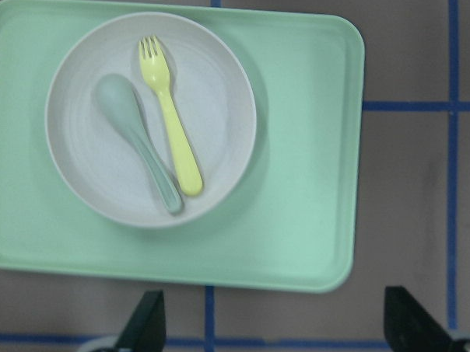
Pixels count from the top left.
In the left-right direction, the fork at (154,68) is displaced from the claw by 4.0 inches left.
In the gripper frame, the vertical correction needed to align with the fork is 5.3 inches up.
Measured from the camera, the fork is 13.8 inches away.
